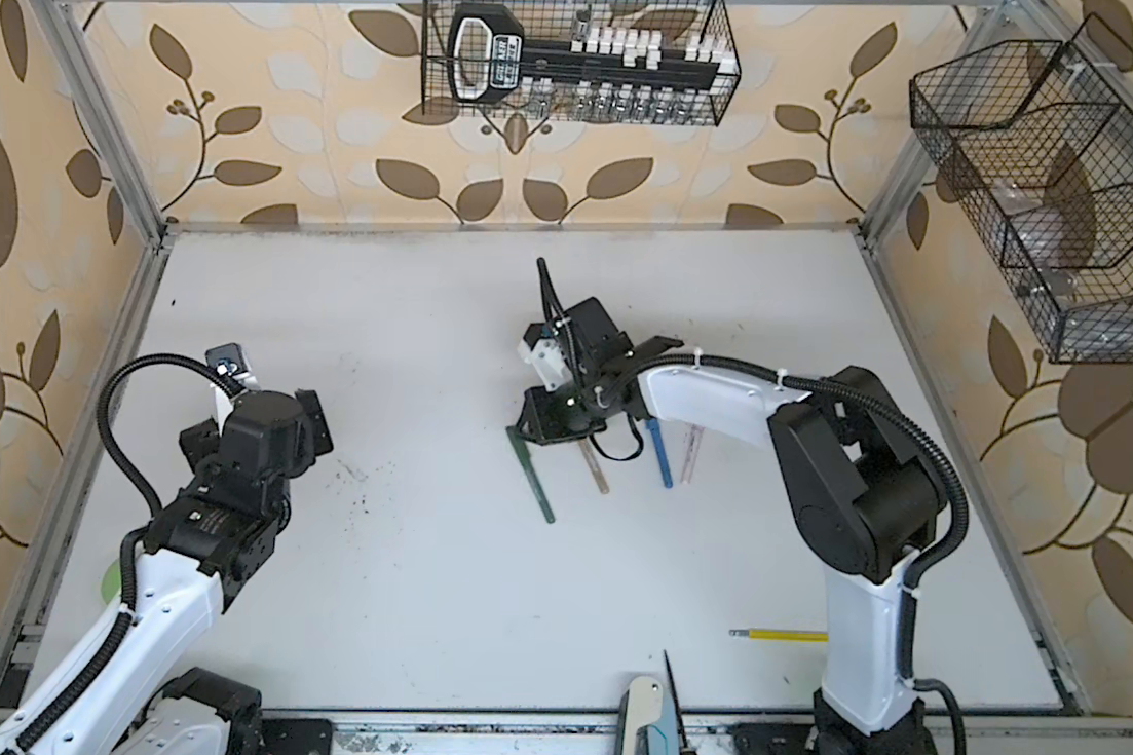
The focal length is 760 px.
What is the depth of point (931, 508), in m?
0.54
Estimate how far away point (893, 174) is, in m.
1.17
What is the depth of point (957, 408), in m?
1.07
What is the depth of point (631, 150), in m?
1.15
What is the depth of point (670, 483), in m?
0.94
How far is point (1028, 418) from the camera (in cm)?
93.4
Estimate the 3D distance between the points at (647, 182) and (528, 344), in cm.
40.8
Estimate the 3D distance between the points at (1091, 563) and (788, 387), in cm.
55.3
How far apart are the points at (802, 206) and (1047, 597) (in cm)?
62.2
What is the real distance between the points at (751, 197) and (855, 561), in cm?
79.1
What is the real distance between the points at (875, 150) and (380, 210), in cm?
76.7
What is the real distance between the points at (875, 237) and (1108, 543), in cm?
55.9
